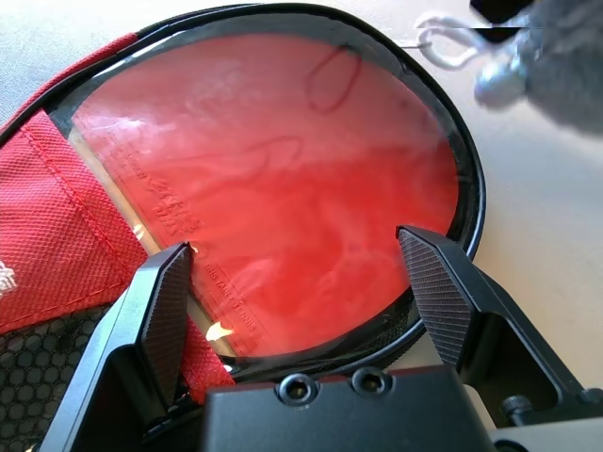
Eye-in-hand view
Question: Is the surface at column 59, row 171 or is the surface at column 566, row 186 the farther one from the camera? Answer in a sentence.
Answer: The surface at column 566, row 186 is deeper.

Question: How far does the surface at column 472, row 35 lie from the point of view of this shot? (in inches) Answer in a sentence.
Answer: It's roughly 8.0 in from the lens.

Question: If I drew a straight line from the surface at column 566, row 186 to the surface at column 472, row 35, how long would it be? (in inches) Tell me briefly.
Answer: Somewhere around 3.9 in.

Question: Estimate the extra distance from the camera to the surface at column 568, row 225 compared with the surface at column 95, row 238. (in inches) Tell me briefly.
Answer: Around 1.8 in deeper.

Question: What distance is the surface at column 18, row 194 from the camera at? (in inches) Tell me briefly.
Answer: Roughly 4.6 in.

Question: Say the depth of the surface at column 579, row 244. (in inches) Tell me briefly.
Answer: 6.0 in from the camera.

